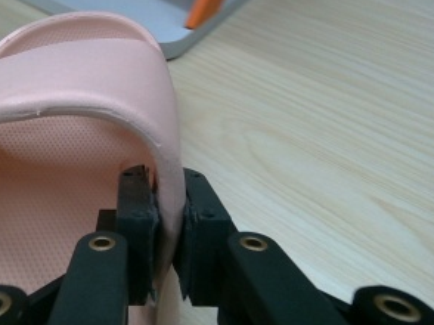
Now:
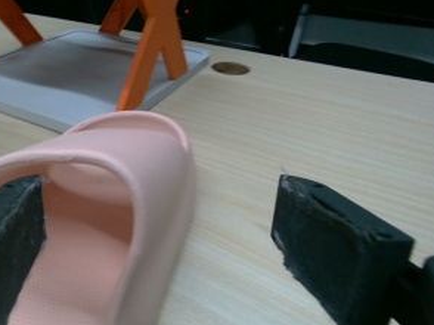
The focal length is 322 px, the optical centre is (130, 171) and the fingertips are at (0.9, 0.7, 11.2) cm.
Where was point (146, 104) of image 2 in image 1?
[223, 12]
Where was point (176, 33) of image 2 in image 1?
out of view
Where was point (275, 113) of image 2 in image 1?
[386, 40]
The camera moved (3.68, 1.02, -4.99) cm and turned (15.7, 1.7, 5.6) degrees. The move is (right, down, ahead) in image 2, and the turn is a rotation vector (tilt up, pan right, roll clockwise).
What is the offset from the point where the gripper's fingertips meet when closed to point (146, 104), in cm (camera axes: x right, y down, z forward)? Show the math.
Same point in image 1: (223, 12)
Lens distortion: small
Corrected for the turn = (223, 12) rotated by (-15.7, -1.7, -5.6) degrees = (195, 105)
Parallax in x = 195 − 146 = 49 px
Pixels from centre = 195 − 130 = 65 px
Depth = (focal length × move right − pixels from centre × move ahead) / parallax = (322 × 3.68 − 65 × (-4.99)) / 49 = (1184.96 − (-324.35)) / 49 = 1509.31 / 49 = 30.8 cm
Right of the camera = (x − centre x) × depth / focal length = (146 − 130) × 30.8 / 322 = 1.5 cm
Down from the camera = (y − centre y) × depth / focal length = (104 − 171) × 30.8 / 322 = -6.4 cm
From the fingertips = (right, down, depth) − fingertips = (1.5, -6.4, 30.8) − (0.9, 0.7, 11.2) = (0.6, -7.1, 19.6) cm
Would the fingertips close on that exact spot? no
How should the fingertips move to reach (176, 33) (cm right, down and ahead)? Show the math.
Same point in image 1: out of view, so can't triangulate
Estimated depth ≈ 31.6 cm
Right of the camera = (x − centre x) × depth / focal length = (176 − 130) × 31.6 / 322 = 4.5 cm
Down from the camera = (y − centre y) × depth / focal length = (33 − 171) × 31.6 / 322 = -13.5 cm
From the fingertips = (right, down, depth) − fingertips = (4.5, -13.5, 31.6) − (0.9, 0.7, 11.2) = (3.6, -14.2, 20.4) cm
Would the fingertips close on that exact spot? no
